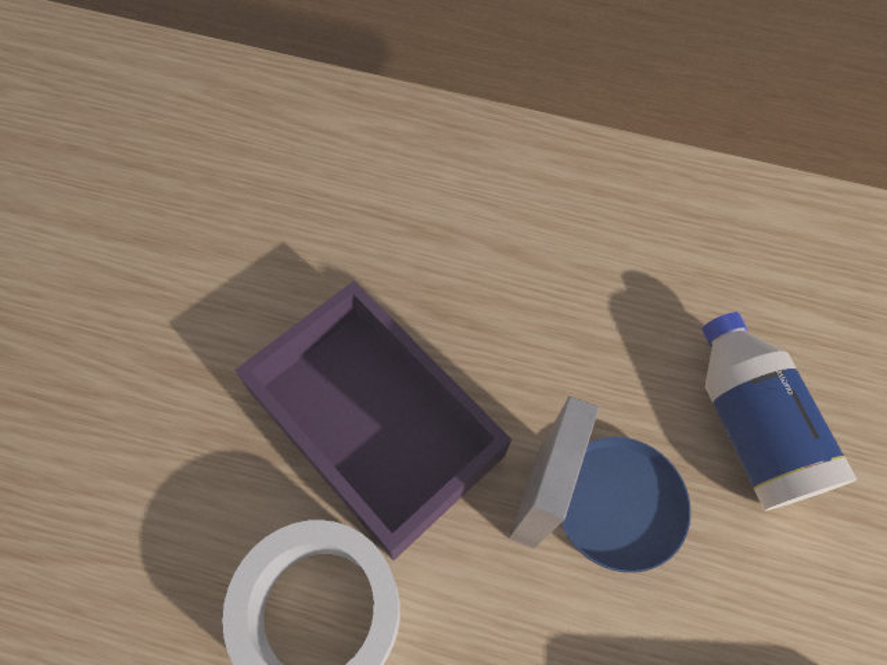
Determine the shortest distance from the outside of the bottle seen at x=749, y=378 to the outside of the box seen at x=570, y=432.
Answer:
around 5 in
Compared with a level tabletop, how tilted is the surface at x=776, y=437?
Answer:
around 35°
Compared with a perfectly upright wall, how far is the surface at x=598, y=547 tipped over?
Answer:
around 90°
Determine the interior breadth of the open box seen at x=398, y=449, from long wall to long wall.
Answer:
around 4 in
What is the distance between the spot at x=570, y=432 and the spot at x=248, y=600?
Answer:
around 9 in
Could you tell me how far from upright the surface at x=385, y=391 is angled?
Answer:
around 90°
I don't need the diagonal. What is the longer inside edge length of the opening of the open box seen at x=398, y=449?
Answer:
around 6 in
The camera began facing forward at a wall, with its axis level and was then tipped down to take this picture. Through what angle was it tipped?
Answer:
around 65°
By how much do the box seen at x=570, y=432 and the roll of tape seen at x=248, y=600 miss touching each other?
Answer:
around 3 in
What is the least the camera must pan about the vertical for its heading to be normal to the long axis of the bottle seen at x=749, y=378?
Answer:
around 74°
